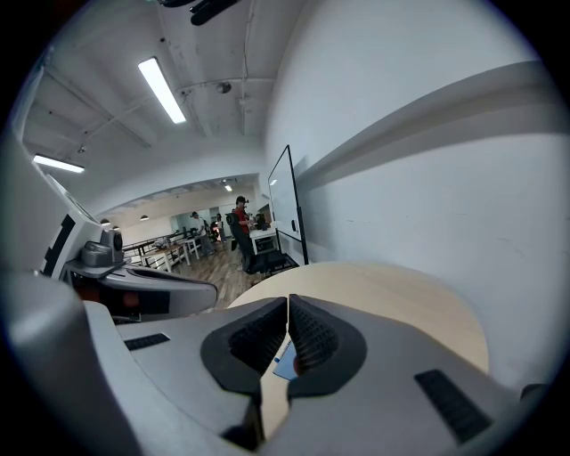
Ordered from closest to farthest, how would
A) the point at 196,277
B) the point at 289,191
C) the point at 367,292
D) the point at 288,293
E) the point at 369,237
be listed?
the point at 367,292 < the point at 288,293 < the point at 369,237 < the point at 289,191 < the point at 196,277

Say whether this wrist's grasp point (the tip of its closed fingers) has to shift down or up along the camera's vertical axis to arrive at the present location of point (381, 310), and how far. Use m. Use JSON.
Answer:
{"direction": "down", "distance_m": 0.248}

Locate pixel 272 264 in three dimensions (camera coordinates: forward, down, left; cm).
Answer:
(173.6, 46.8, 19.5)

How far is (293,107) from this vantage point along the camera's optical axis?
1.199 meters

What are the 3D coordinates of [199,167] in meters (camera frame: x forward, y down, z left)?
(2.720, -1.480, 2.126)

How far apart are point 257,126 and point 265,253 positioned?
2.998 meters

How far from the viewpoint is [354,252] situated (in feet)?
3.478

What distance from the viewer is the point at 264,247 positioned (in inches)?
113.42

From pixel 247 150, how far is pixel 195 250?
4.017 m

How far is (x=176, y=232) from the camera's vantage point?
4.782 metres

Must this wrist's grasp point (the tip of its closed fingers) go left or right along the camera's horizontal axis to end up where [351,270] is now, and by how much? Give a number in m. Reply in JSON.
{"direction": "right", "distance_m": 0.391}

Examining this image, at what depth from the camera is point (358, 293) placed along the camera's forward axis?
534mm

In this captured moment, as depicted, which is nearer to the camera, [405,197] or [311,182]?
[405,197]

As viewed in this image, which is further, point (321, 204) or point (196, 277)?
point (196, 277)

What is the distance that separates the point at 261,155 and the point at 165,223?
506.2cm

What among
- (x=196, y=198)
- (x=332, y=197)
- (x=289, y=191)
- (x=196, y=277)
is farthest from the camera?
(x=196, y=198)

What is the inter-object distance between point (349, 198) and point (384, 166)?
15.01 inches

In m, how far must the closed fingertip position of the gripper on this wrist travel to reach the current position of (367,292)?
0.598

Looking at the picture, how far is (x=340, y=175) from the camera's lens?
1.035m

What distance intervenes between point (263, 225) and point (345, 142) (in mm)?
3001

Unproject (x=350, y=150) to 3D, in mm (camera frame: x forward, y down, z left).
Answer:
(831, -569, -448)

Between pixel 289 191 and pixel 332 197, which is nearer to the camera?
pixel 332 197

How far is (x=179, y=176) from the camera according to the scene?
8.492 ft

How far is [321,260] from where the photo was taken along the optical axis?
1.655 m

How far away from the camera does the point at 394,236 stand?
2.225ft

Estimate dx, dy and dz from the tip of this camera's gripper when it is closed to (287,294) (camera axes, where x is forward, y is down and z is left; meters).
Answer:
(0.531, 0.273, -0.004)

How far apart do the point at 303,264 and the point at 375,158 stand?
1.984m
